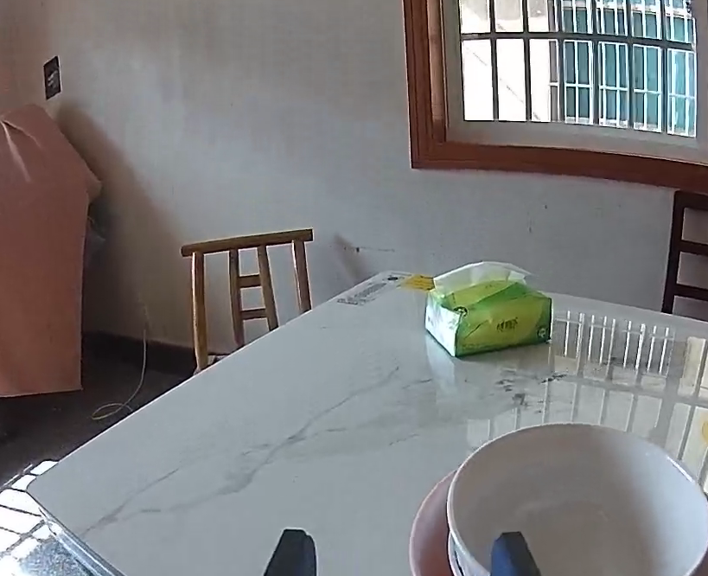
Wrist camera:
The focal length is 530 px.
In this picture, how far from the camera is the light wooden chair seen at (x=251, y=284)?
Approximately 162.3 centimeters

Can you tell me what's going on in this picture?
A glossy marble-patterned table holds a white bowl and a green pack of tissues, with chairs, a draped pinkish cover and a barred window around it.

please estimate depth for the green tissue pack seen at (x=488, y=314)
Approximately 60.2 centimeters

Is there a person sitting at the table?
No, nobody is there.

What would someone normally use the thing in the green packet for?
Tissues are normally used for wiping hands, faces or small spills.

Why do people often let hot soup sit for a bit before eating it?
They let it cool so it doesn't burn their mouth.

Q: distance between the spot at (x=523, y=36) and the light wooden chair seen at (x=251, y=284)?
Approximately 111.0 centimeters

